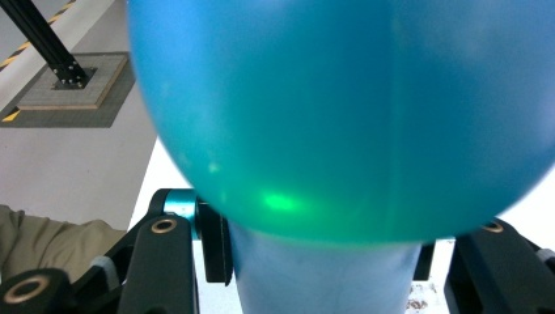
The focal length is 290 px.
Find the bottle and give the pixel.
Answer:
[340,98]

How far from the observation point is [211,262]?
0.087 meters

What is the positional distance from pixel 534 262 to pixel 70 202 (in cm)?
135.0

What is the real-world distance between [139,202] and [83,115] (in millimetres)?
1390

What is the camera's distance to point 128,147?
4.097 ft

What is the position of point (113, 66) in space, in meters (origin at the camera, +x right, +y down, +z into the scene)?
(-0.916, -0.506, 1.582)

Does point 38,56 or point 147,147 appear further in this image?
point 38,56

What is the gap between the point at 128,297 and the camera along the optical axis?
49 millimetres

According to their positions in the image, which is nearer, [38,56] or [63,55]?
[63,55]

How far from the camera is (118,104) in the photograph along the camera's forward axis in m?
1.422

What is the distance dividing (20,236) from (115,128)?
1.049 meters

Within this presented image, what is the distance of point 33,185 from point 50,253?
3.424ft

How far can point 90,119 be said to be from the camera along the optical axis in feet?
4.476

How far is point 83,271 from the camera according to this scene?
357 mm

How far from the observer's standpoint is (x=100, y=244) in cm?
38.8

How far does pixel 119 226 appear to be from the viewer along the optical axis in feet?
3.338

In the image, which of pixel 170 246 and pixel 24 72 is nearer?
pixel 170 246

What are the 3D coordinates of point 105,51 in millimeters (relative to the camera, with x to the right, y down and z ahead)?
(-1051, -643, 1731)
